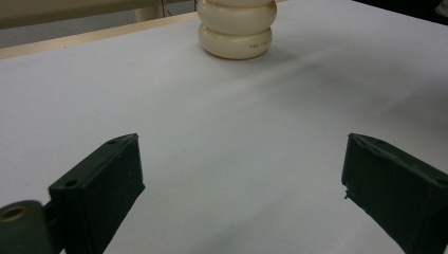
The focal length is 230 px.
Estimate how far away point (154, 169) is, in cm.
17.9
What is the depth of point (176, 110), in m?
0.232
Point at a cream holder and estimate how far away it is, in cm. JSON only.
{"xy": [236, 33], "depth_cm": 28.0}
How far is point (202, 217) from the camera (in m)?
0.154
